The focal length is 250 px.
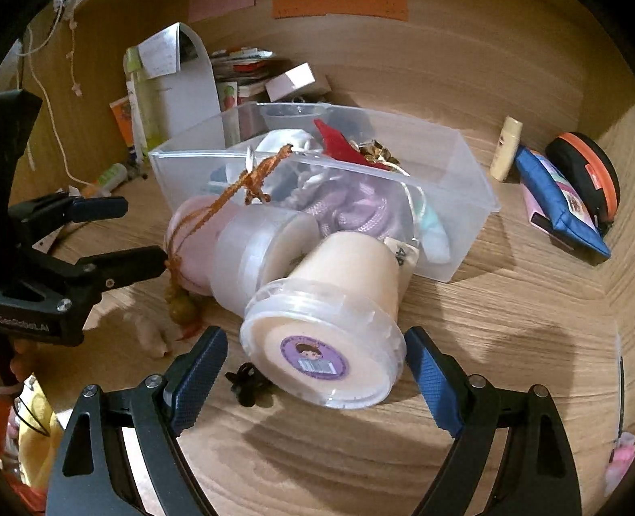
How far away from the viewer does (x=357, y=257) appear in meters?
0.106

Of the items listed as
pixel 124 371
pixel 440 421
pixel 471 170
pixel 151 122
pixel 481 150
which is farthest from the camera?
pixel 481 150

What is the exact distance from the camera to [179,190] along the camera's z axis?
0.612ft

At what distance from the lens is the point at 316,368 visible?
0.096 metres

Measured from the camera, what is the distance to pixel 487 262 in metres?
0.180

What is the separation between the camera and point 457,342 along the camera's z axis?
133mm

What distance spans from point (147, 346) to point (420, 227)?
0.594ft

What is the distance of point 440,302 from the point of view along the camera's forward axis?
15.5 centimetres

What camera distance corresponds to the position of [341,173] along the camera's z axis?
0.429 feet

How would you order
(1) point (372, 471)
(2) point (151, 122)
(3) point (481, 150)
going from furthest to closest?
(3) point (481, 150), (2) point (151, 122), (1) point (372, 471)

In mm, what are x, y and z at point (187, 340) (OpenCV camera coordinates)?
(-81, 51, 135)

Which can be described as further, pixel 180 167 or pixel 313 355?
pixel 180 167

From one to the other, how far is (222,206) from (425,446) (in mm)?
163

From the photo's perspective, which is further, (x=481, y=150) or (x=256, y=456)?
(x=481, y=150)

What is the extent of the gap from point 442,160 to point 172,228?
26.8 cm

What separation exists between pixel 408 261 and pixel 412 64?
1.055 feet

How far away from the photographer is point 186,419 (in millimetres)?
60

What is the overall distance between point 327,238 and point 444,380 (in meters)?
0.083

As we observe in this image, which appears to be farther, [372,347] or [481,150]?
[481,150]

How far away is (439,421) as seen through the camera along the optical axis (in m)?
0.064

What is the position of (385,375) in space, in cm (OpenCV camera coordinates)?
(2.5, 4.2, 8.1)

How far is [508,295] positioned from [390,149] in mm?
196

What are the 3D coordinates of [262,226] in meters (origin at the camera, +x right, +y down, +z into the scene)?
(-0.024, -0.014, 0.109)
